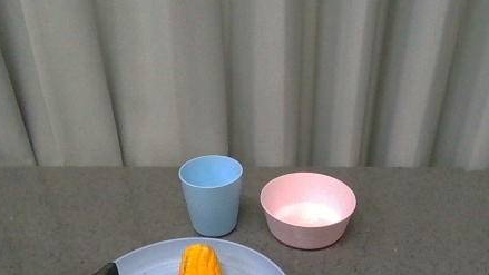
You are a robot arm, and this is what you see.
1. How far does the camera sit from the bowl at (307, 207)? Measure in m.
Somewhere near 0.606 m.
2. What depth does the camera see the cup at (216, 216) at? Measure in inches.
I'd say 21.3 in.
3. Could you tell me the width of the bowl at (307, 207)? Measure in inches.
Close to 4.4 in.
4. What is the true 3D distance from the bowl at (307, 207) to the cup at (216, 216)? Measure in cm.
I get 13.5 cm.
